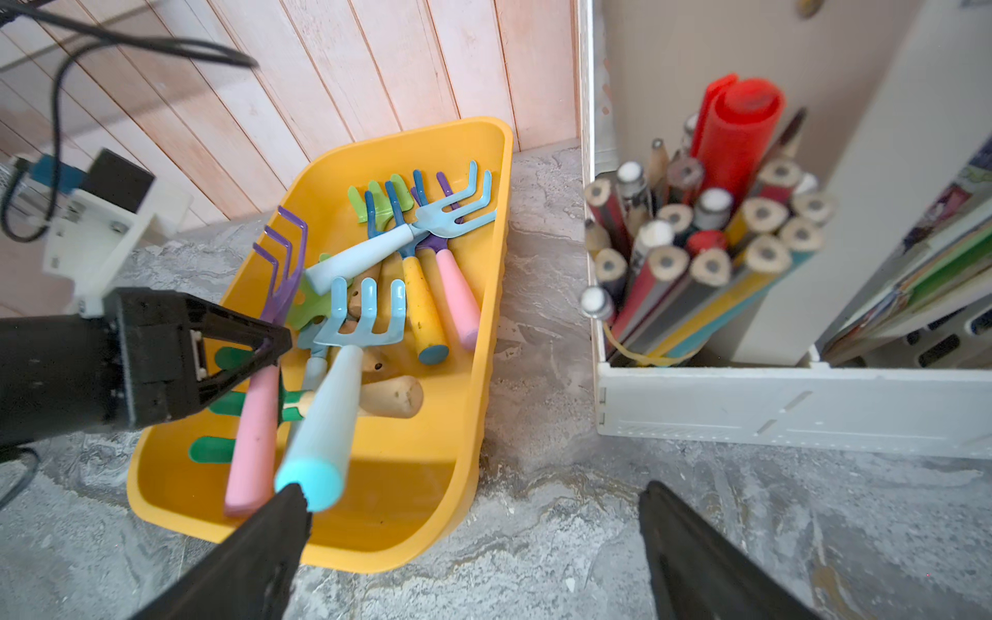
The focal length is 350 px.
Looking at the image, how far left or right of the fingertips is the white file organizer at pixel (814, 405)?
15.2 centimetres right
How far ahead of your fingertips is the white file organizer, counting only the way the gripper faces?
approx. 6.0 centimetres
